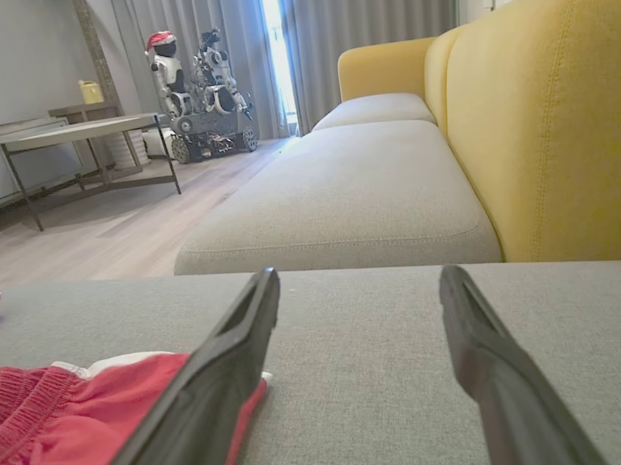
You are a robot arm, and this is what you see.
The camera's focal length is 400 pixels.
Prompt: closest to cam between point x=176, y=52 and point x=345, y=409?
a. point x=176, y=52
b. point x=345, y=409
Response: b.

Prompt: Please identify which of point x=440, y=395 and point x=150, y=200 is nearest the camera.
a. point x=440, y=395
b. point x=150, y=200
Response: a.

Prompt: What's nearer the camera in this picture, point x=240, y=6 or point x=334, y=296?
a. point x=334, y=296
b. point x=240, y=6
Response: a.

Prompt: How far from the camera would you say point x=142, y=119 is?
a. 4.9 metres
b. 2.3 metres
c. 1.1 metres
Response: b.

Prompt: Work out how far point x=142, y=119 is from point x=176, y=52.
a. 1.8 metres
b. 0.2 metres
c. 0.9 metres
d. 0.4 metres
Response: a.

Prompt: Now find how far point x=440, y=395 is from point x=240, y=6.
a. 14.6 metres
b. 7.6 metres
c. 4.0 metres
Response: c.

